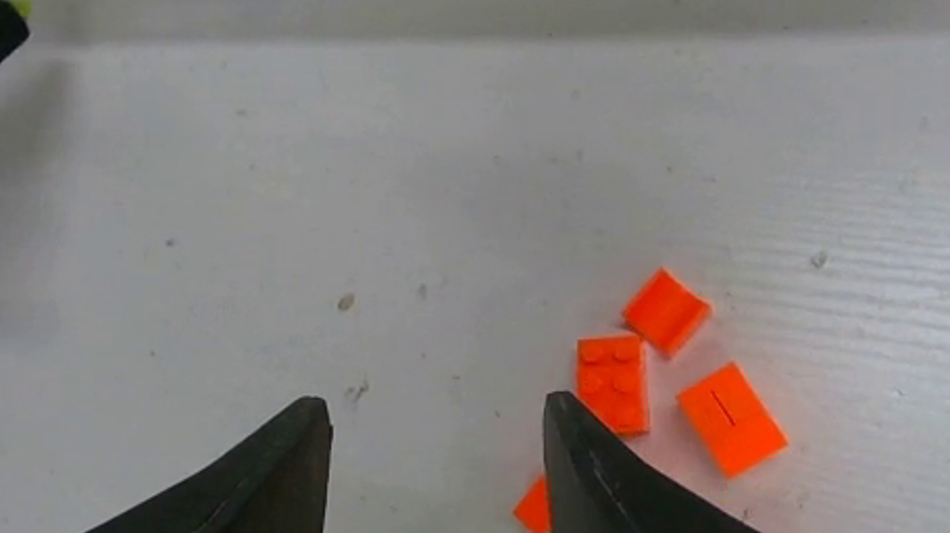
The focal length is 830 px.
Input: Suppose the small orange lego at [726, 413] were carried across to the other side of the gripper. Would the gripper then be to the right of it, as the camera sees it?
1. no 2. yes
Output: 2. yes
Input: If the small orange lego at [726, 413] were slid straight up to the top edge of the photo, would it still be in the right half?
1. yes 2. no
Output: 1. yes
